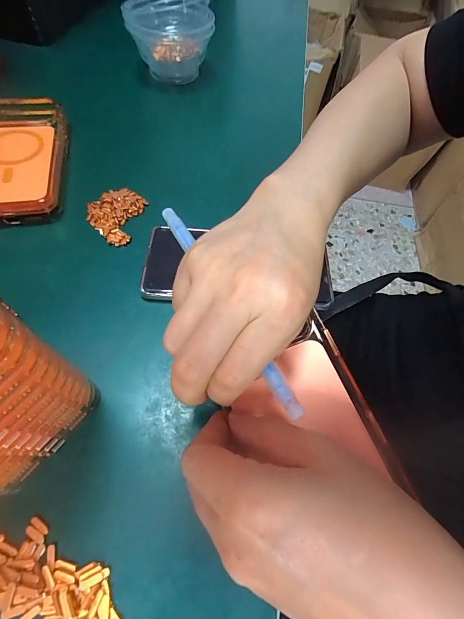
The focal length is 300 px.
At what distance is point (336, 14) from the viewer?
6.205 feet

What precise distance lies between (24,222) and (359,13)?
2.795 metres

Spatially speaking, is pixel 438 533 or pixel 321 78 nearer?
pixel 438 533

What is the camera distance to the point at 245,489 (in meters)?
0.115

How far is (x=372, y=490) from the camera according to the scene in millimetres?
119

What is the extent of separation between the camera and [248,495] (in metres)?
0.114

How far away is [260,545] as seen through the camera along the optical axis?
11.0 cm

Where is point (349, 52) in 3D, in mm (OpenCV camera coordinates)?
(710, -1551, 1789)

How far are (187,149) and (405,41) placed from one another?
410mm

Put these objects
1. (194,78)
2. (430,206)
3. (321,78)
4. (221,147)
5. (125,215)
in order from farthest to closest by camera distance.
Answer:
(321,78) > (430,206) > (221,147) > (194,78) > (125,215)

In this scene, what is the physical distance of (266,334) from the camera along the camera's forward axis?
0.136m

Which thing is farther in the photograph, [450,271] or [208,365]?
[450,271]

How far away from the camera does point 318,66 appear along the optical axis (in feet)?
4.796

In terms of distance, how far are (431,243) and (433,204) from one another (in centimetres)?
25.4

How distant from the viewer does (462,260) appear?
3.717 ft

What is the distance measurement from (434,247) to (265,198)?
52.55 inches

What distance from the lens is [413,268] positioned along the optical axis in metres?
1.359

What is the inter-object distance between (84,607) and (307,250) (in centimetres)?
21.9

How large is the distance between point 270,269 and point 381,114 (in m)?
0.189

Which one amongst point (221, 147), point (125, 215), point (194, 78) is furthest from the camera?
point (221, 147)

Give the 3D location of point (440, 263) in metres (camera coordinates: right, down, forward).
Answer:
(0.842, -0.189, 1.199)

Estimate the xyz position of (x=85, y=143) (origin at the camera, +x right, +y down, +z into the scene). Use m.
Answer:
(-0.256, -0.291, 0.525)

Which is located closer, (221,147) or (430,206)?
(221,147)
